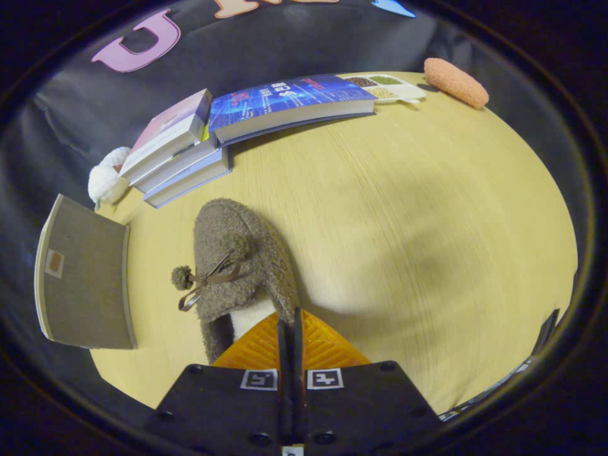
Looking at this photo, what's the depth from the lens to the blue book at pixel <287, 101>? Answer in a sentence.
In camera coordinates, the blue book at pixel <287, 101> has a depth of 0.27 m.

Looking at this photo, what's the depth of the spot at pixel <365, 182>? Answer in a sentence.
In camera coordinates, the spot at pixel <365, 182> has a depth of 0.23 m.

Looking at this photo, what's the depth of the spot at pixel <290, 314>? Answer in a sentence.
In camera coordinates, the spot at pixel <290, 314> has a depth of 0.13 m.

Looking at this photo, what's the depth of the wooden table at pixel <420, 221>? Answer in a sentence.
In camera coordinates, the wooden table at pixel <420, 221> has a depth of 0.20 m.

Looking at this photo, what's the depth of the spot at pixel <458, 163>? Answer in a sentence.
In camera coordinates, the spot at pixel <458, 163> has a depth of 0.22 m.

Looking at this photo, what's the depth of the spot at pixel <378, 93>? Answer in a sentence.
In camera coordinates, the spot at pixel <378, 93> has a depth of 0.30 m.

